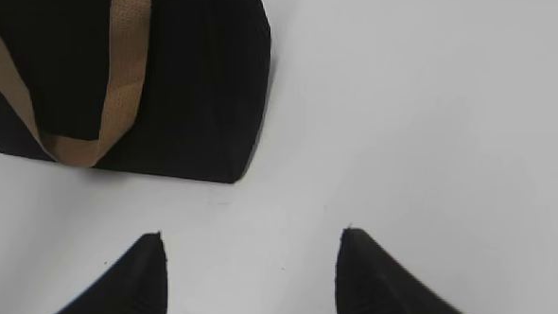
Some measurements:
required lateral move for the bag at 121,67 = left
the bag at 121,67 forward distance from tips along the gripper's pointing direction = 24.0 cm
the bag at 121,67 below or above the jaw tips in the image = above
